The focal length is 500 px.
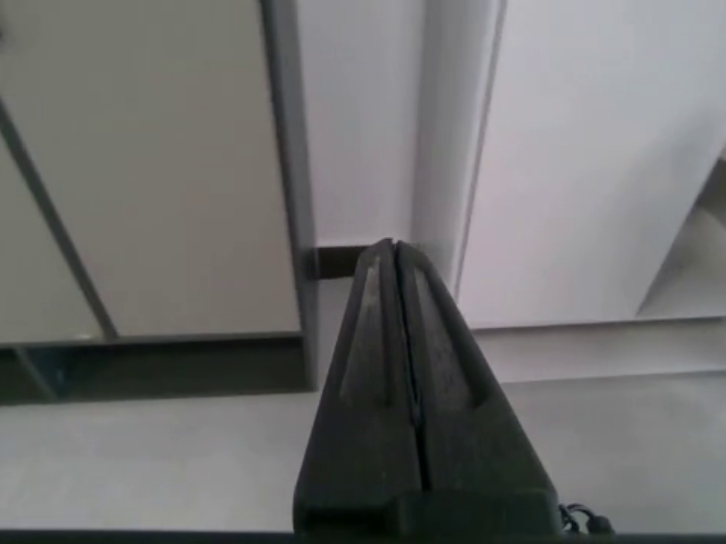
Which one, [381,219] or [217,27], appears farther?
[381,219]

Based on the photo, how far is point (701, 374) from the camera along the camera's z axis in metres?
0.79

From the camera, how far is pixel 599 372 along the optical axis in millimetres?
765

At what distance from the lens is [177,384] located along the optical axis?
734 millimetres

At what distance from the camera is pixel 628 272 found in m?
0.62

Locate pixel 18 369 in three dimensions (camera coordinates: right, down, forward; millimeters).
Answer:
(-533, 151, 747)

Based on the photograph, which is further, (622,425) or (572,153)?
(622,425)

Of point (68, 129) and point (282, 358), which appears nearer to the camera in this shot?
point (68, 129)

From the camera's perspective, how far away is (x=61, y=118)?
1.489ft

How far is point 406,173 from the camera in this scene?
832mm

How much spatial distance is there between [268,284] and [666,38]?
18.58 inches

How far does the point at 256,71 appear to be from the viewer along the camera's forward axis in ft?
1.44

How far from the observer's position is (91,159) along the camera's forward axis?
0.48 meters

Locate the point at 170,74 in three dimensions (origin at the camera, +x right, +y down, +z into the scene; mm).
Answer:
(-171, -176, 435)

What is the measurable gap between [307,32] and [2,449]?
72.5 cm

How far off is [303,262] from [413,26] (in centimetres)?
37.0

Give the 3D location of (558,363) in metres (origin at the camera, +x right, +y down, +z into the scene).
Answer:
(0.308, 0.144, 0.773)

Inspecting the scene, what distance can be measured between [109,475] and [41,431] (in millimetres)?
140

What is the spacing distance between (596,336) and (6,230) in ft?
2.73

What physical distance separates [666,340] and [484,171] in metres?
0.51

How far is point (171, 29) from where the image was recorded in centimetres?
41.2
